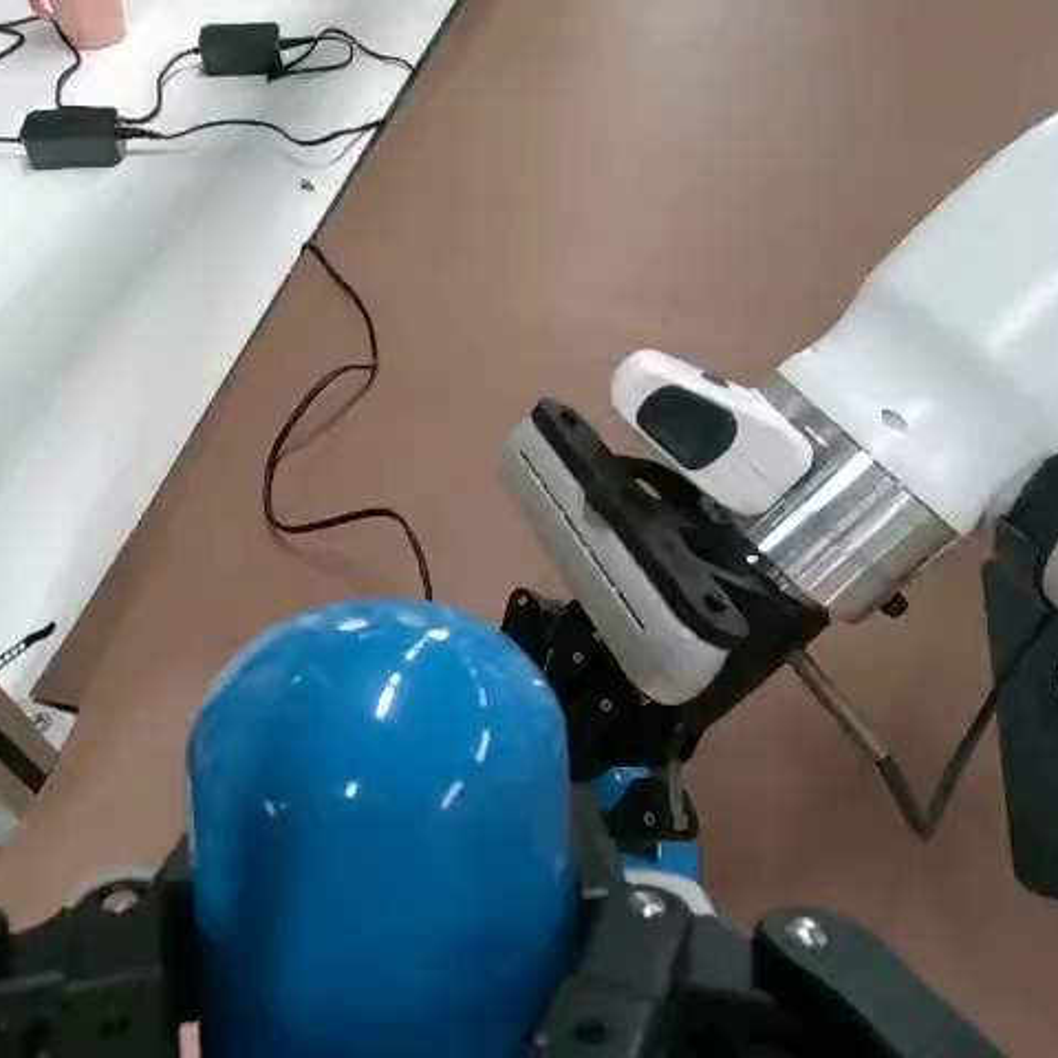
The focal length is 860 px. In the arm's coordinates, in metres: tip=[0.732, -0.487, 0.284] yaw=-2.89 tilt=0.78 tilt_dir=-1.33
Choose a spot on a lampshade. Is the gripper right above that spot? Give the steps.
Lampshade: at (371, 814)
Going straight down, the gripper lands at: (408, 818)
Error right in the image ≈ -0.001 m
Error up in the image ≈ -0.020 m
Image right, in the arm's axes = (cos(yaw), sin(yaw)) = (cos(-2.89), sin(-2.89)) = (-0.969, -0.249)
Image up, in the arm's axes = (-sin(yaw), cos(yaw)) = (0.249, -0.969)
Move = error right × image right + error up × image up = -0.001 × (-0.969, -0.249) + (-0.020) × (0.249, -0.969) = (-0.004, 0.020) m
New position = tip + move = (0.732, -0.487) + (-0.004, 0.020) = (0.728, -0.467) m
Distance to move = √((-0.004)² + 0.020²) = 0.02040 m
Lined up (within 0.02 m)? 0.02040 ≥ 0.02, so no
